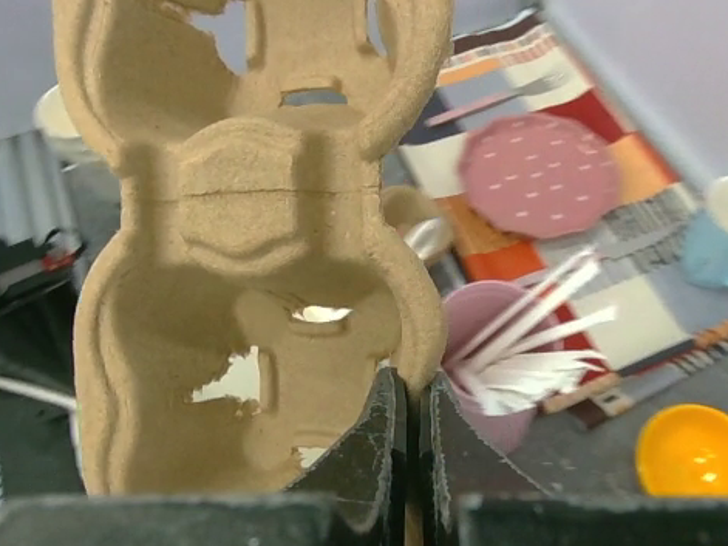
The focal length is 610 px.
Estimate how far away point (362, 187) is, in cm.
13.5
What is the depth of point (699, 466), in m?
0.551
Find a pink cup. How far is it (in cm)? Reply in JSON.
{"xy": [470, 307], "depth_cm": 51.5}
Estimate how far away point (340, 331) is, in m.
0.177
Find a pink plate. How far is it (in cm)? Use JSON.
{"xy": [540, 175], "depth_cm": 74.1}
